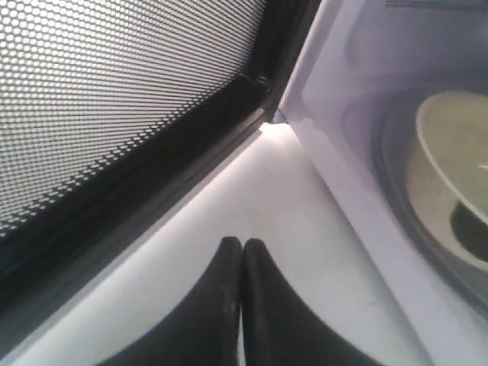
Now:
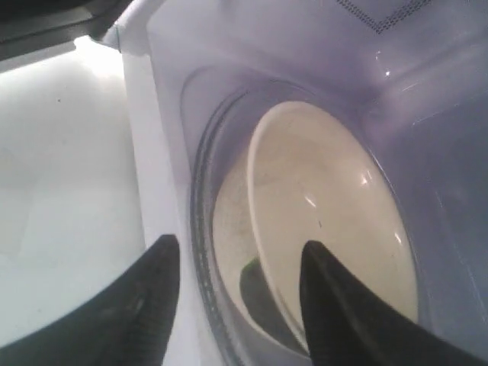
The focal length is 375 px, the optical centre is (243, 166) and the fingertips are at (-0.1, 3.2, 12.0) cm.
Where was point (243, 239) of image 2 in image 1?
[441, 194]
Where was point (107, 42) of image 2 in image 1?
[277, 121]
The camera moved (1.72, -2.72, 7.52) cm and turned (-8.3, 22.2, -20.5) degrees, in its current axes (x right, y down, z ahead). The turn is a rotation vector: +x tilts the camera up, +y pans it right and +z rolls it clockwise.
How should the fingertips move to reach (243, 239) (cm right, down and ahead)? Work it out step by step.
Match in image 1: (441, 194)
Lens distortion: small
Without the rotation = (441, 194) rotated by (8.3, -22.2, 20.5) degrees = (271, 176)
Disparity in y = 176 - 239 = -63 px
Pixels from centre = 176 - 166 = 10 px
Depth = (focal length × move down - pixels from centre × move ahead) / disparity = (375 × (-2.72) - 10 × 7.52) / (-63) = (-1020 - 75.2) / (-63) = -1095.2 / (-63) = 17.4 cm
Right of the camera = (x - centre x) × depth / focal length = (243 - 243) × 17.4 / 375 = 0.0 cm
Down from the camera = (y - centre y) × depth / focal length = (239 - 166) × 17.4 / 375 = 3.4 cm
Offset = (right, down, depth) - fingertips = (0.0, 3.4, 17.4) - (-0.1, 3.2, 12.0) = (0.1, 0.2, 5.4) cm
Between the fingers? no
